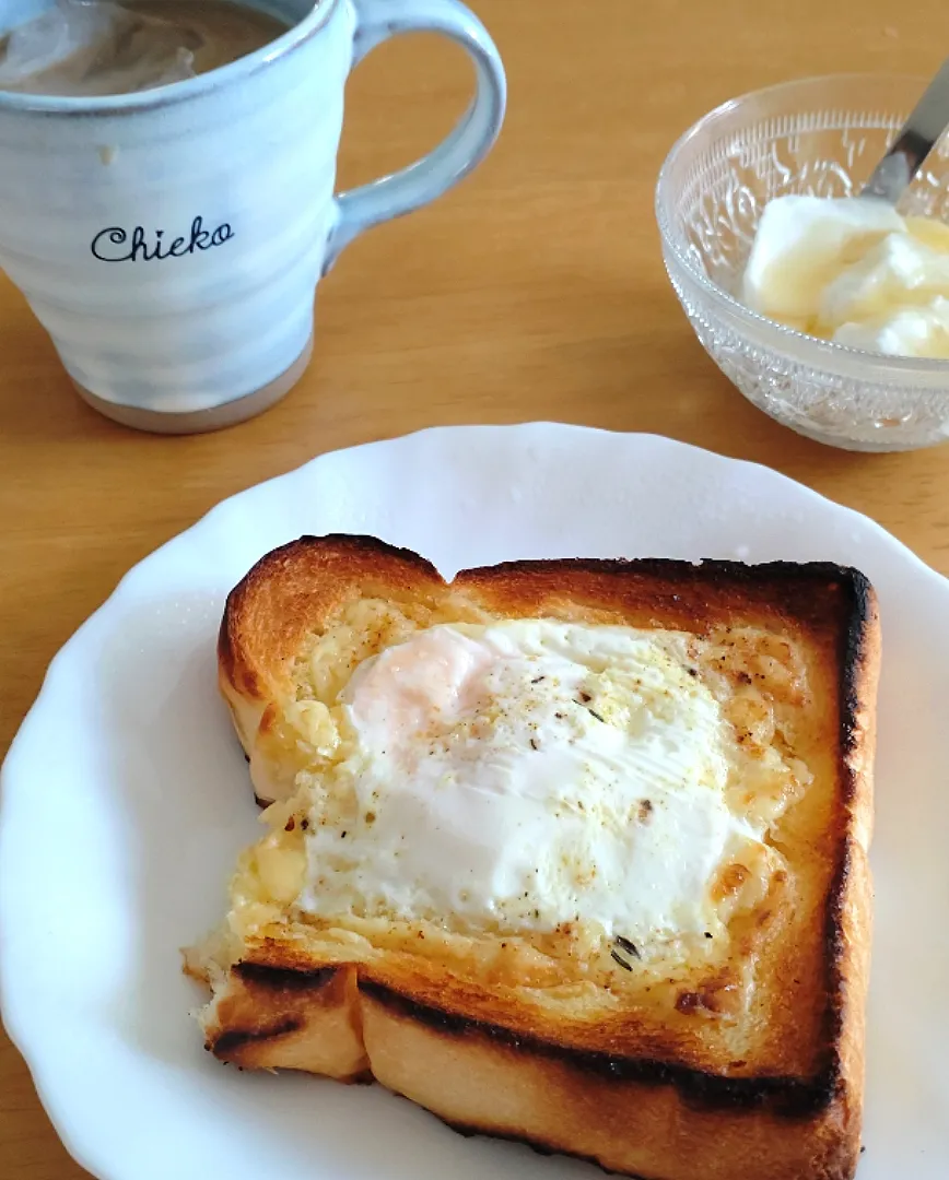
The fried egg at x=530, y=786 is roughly 8.1 cm across.
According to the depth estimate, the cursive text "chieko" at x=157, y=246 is 38.7 cm from the camera.
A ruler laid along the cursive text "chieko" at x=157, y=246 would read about 3.1 cm.
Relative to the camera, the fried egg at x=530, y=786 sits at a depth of 34.0 cm.
